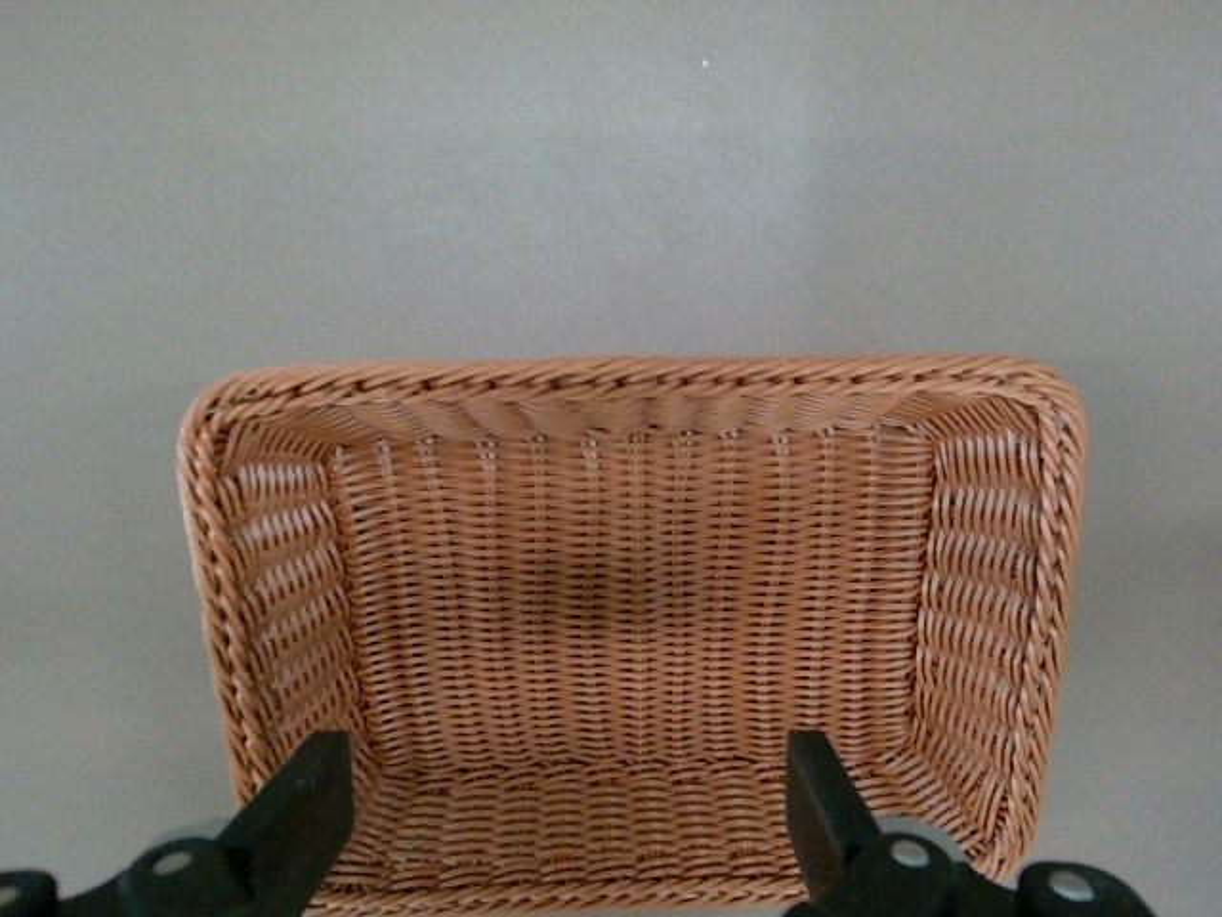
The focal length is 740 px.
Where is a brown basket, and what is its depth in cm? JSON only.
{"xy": [566, 583], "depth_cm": 34.7}
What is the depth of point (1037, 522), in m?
0.295
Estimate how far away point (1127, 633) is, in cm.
37.0
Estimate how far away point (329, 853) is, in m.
0.140
